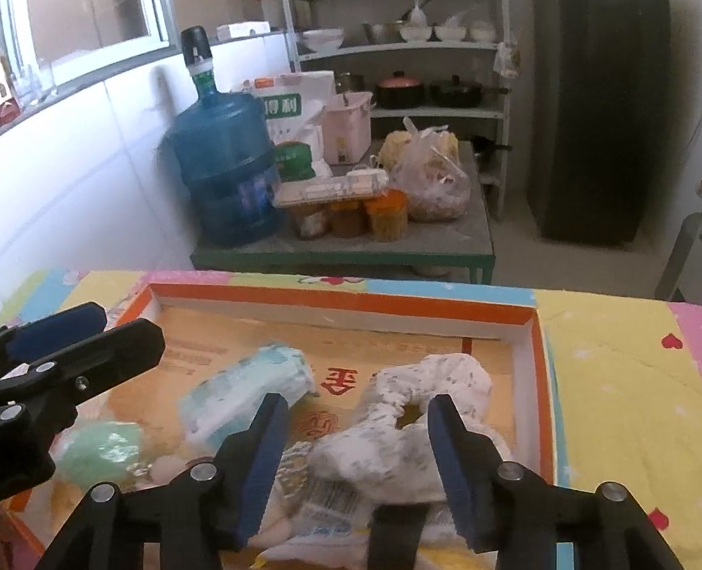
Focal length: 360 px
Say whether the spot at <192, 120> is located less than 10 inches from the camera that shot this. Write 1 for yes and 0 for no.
0

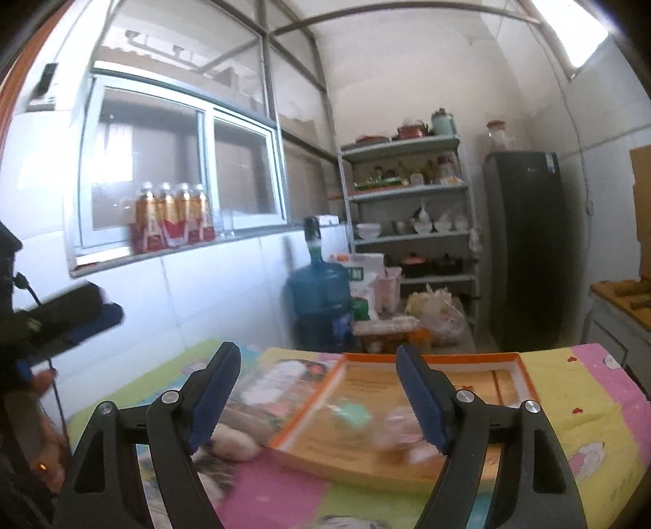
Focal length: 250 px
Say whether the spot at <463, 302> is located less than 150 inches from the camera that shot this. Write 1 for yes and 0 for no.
1

